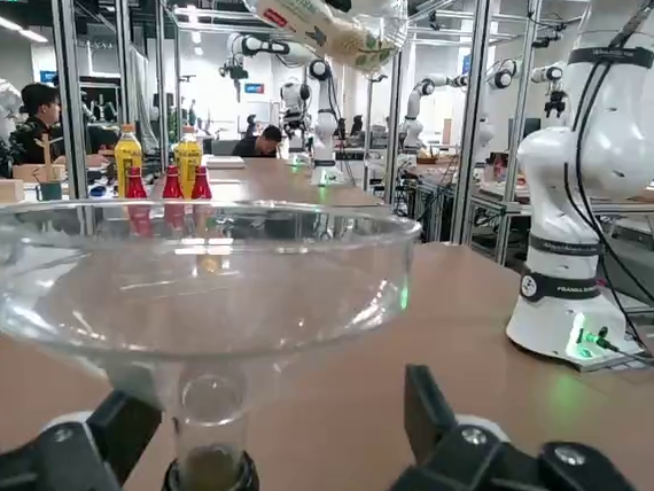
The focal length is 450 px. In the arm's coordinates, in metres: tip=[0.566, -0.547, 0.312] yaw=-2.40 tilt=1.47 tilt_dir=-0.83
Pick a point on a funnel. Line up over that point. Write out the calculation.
Funnel: pixel (187, 302)
Going straight down, the gripper lands: below the image
Offset right in the image ≈ -0.016 m
Offset up in the image ≈ -0.056 m, ignoring height (the point only appears above the landing spot because of the viewpoint)
Image right, in the arm's axes = (cos(yaw), sin(yaw)) = (cos(-2.40), sin(-2.40)) = (-0.737, -0.675)
Image up, in the arm's axes = (-sin(yaw), cos(yaw)) = (0.675, -0.737)
Move = offset right · image right + offset up · image up = -0.016 · (-0.737, -0.675) + (-0.056) · (0.675, -0.737) = (-0.026, 0.052) m
Goal = tip + move = (0.566, -0.547) + (-0.026, 0.052) = (0.540, -0.495) m
Length of the move = √((-0.026)² + 0.052²) = 0.058 m
Lined up before moving (within 0.02 m)? 0.058 ≥ 0.02, so no
